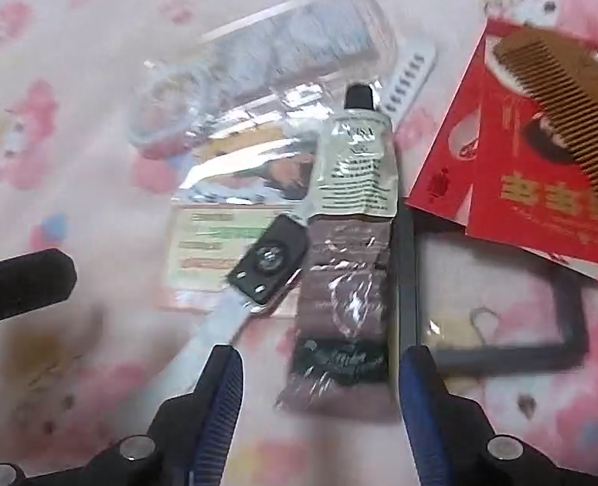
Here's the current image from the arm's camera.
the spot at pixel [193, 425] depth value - 85 millimetres
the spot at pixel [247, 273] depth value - 203 millimetres
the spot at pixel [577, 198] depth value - 160 millimetres
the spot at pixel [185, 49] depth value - 265 millimetres
